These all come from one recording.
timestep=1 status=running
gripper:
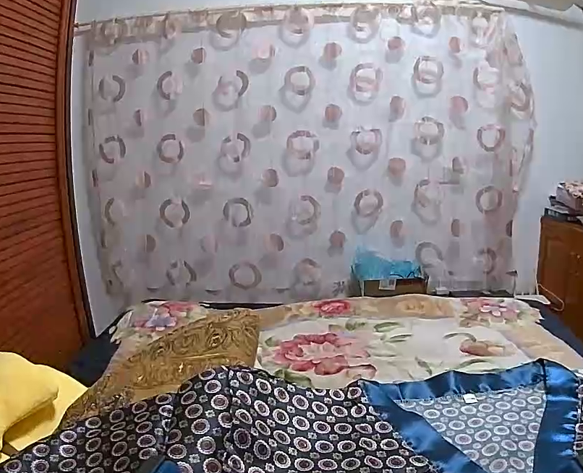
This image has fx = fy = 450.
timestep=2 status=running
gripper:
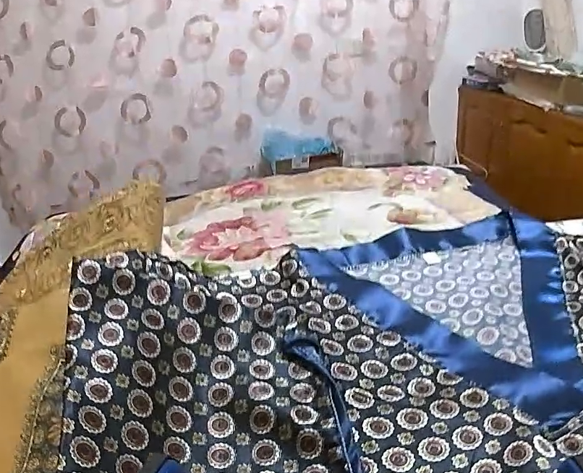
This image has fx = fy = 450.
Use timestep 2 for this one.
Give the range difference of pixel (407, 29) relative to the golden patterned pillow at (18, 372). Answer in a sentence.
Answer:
The distance from the camera to pixel (407, 29) minus the distance to the golden patterned pillow at (18, 372) comes out to 5.5 ft.
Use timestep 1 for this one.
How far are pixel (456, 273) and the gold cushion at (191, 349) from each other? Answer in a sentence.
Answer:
The straight-line distance between pixel (456, 273) and the gold cushion at (191, 349) is 6.1 ft.
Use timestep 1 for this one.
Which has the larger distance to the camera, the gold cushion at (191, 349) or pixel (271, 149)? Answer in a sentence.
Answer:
Looking at the gold cushion at (191, 349) and pixel (271, 149), the one further back is pixel (271, 149).
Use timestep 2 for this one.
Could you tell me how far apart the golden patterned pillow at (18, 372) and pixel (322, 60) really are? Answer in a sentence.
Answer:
In the real scene, the golden patterned pillow at (18, 372) and pixel (322, 60) are separated by 6.3 ft, point to point.
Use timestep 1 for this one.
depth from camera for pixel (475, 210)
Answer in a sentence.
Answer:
Pixel (475, 210) has a depth from the camera of 6.7 ft.
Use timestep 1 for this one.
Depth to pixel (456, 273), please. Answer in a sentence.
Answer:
Pixel (456, 273) has a depth from the camera of 6.8 ft.
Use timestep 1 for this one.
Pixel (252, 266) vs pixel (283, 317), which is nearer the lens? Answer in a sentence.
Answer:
Of pixel (252, 266) and pixel (283, 317), nearest the camera position is pixel (283, 317).
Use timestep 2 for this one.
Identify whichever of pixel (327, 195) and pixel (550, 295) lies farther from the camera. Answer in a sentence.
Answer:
Checking pixel (327, 195) against pixel (550, 295), the farther from the camera turns out to be pixel (327, 195).
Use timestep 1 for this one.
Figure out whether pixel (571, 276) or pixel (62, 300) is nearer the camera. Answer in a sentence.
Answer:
Comparing pixel (62, 300) and pixel (571, 276), the smaller distance from the camera belongs to pixel (62, 300).
